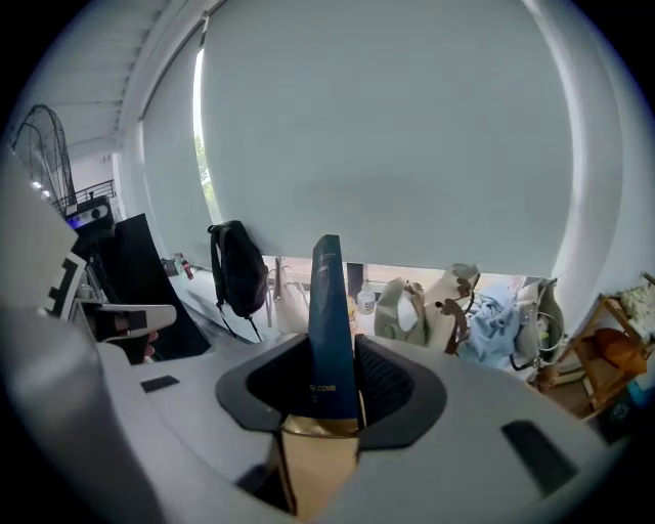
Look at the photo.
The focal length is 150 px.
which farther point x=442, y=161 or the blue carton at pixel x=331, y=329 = point x=442, y=161
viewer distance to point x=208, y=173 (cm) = 70.3
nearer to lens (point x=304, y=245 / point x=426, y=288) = point x=426, y=288
